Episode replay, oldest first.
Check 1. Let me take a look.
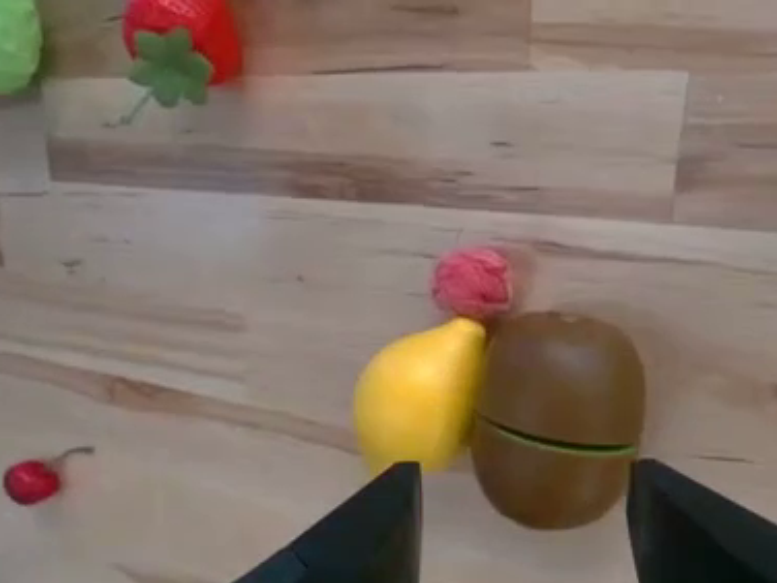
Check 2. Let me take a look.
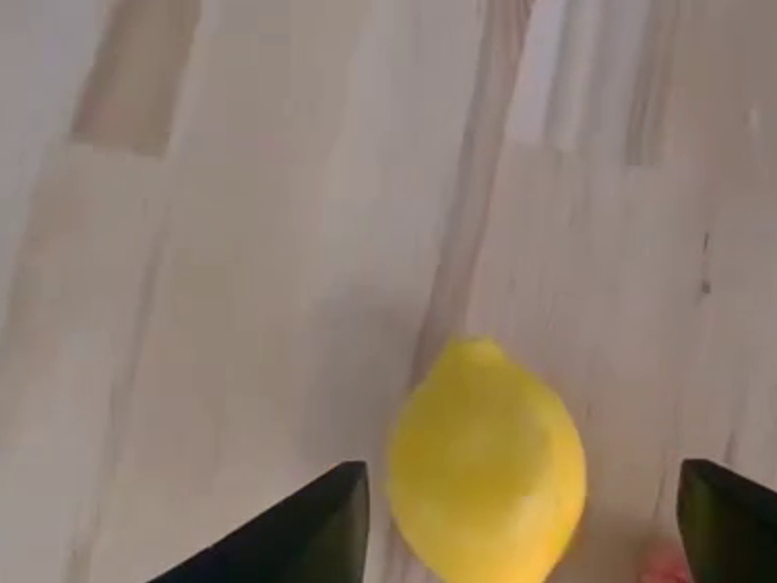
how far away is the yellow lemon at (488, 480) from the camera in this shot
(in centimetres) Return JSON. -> {"answer_cm": 13.1}
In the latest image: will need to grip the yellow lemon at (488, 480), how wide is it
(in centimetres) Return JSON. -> {"answer_cm": 4.3}
